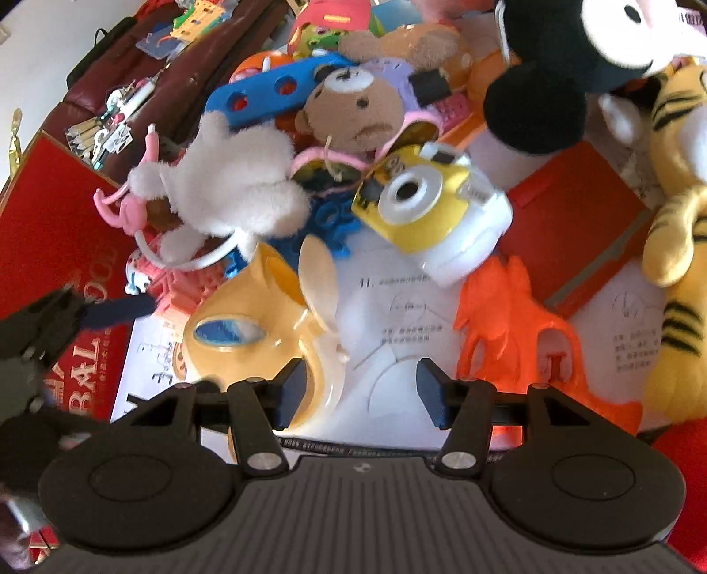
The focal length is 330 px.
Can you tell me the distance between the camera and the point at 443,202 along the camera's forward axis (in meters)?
0.150

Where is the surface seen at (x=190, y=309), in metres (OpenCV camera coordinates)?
(-0.134, 0.017, 0.232)

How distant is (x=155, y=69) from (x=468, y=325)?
218.2cm

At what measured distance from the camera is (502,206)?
14.2 cm

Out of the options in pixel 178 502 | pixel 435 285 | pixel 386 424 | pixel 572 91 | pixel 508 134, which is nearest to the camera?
pixel 178 502

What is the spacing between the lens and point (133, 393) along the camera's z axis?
10.85 inches

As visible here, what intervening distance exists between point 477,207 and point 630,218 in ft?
0.335

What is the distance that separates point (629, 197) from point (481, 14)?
24.5 centimetres

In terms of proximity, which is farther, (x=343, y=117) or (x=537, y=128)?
(x=343, y=117)

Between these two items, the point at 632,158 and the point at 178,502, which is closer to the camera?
the point at 178,502

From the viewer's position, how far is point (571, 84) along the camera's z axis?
11.0cm

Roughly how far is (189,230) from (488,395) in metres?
0.250

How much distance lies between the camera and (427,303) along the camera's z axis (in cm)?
18.8

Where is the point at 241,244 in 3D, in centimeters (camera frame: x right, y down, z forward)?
(-9.0, -3.2, 23.3)

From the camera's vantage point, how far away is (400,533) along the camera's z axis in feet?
0.123

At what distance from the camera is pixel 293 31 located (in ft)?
0.805

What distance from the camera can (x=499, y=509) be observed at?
4.1 cm

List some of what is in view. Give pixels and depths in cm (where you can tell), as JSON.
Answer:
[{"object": "black mouse plush", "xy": [552, 74], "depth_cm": 11.0}, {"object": "tiger plush", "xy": [676, 220]}, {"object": "orange plastic toy", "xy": [517, 318], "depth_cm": 14.3}, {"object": "brown bear", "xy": [353, 110], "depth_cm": 15.8}, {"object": "white plush", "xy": [230, 189], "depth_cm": 19.8}]
